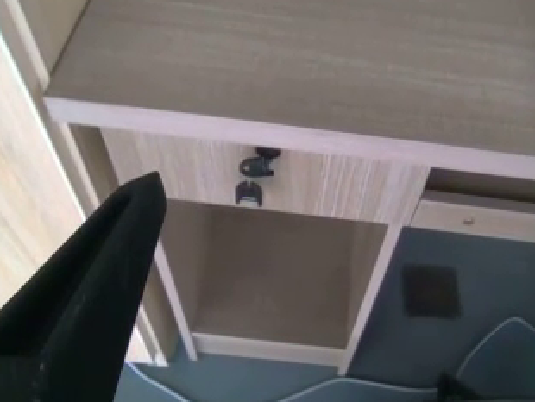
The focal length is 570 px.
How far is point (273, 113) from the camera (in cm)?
45.5
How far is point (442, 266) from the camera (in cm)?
121.8
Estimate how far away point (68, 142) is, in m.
0.497
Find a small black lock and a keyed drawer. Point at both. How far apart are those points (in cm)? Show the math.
Small black lock: at (251, 194), depth ≈ 51.4 cm
Keyed drawer: at (323, 185), depth ≈ 52.7 cm
Difference in the image plane ≈ 6.6 cm
Depth difference = 52.7 − 51.4 = 1.3 cm
Total distance = √(difference in the image plane² + depth difference²) = √(6.6² + 1.3²) = 6.7 cm
